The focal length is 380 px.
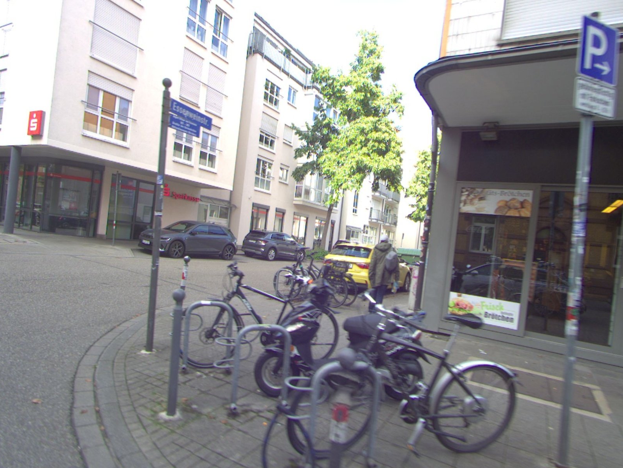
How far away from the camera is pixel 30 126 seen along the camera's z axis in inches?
537

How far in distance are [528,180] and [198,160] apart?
1596cm

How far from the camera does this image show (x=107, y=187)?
17.6 m

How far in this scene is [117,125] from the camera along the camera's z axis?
17274 millimetres

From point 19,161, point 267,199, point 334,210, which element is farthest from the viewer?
point 334,210

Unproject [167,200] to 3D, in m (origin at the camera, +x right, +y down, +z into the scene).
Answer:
(-7.63, -1.71, 20.51)

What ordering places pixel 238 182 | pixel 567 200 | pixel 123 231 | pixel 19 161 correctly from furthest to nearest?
pixel 238 182 > pixel 123 231 > pixel 19 161 > pixel 567 200

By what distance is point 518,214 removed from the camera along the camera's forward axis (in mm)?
6004

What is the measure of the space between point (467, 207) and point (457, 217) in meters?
0.21

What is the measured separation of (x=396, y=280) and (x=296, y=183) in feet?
75.6

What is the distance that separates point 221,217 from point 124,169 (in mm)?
8320

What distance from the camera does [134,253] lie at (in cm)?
1538

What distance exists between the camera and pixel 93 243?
51.2 ft

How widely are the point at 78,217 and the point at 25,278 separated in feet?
35.8

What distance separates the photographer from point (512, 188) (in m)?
6.08

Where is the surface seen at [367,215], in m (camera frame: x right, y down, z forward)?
(5.97, -1.82, 40.97)

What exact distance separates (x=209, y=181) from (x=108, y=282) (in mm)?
11938

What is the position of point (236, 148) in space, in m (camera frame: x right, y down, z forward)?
(-4.09, -4.46, 21.14)

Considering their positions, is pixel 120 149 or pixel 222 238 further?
pixel 222 238

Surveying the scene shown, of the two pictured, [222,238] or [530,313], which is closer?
[530,313]

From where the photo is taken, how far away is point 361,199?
1551 inches

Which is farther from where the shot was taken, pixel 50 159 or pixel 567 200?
pixel 50 159

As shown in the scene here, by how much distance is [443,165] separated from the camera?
6.62m
